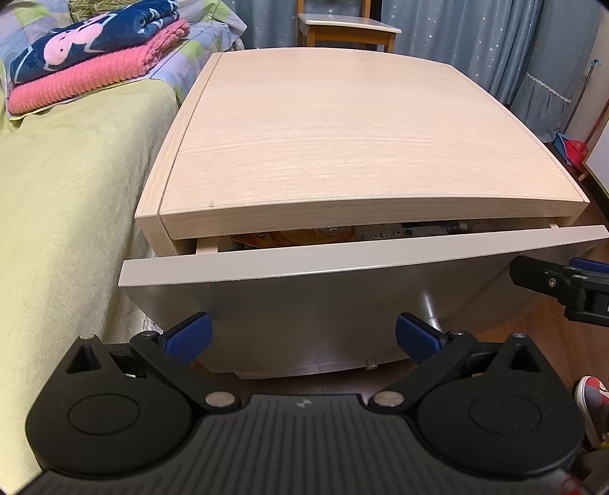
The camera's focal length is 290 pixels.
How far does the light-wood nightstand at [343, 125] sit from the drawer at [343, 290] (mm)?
Approximately 114 mm

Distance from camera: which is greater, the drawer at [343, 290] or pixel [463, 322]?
Pixel [463, 322]

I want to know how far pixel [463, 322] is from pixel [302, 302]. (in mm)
Approximately 120 mm

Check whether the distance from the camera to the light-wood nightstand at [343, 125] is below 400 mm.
Yes

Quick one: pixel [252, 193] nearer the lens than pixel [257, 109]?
Yes

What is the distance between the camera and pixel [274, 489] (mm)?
Approximately 35 mm

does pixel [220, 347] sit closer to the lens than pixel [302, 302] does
No

